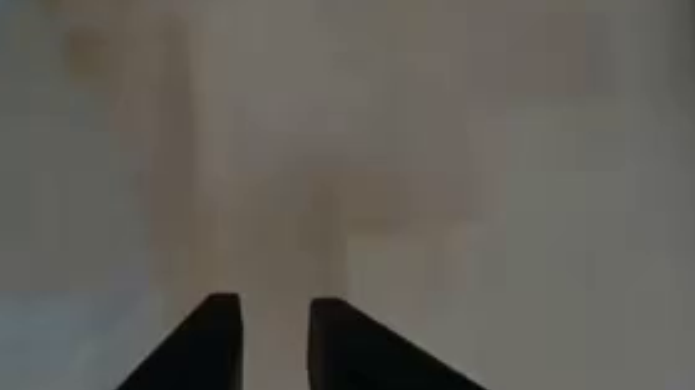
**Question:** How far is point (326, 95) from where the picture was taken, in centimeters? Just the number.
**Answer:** 26.3

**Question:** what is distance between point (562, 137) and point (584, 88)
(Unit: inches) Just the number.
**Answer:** 0.7

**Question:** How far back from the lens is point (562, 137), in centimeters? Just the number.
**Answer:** 26.6

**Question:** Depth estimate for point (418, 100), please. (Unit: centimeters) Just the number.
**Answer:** 26.4

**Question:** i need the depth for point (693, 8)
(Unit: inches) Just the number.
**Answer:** 10.5

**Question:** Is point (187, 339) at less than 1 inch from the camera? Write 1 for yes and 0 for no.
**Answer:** 0

